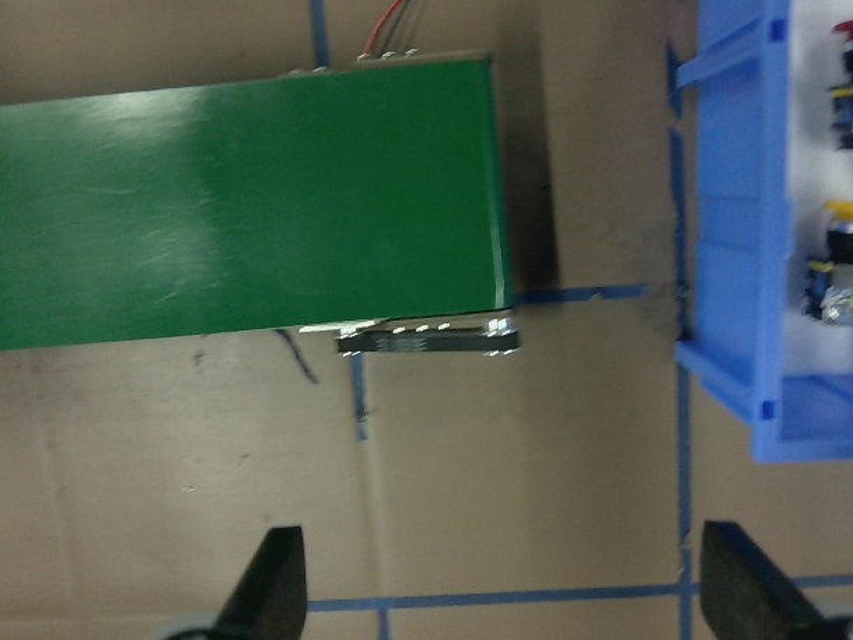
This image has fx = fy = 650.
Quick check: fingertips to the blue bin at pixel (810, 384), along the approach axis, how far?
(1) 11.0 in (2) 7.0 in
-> 1
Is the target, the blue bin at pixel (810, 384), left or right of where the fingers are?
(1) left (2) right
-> 2
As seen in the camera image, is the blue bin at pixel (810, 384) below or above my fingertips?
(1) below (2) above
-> 2
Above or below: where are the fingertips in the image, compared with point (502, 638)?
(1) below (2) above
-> 2
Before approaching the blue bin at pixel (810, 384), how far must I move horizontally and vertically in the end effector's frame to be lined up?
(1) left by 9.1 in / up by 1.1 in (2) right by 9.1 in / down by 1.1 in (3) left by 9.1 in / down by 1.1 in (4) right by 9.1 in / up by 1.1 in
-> 2
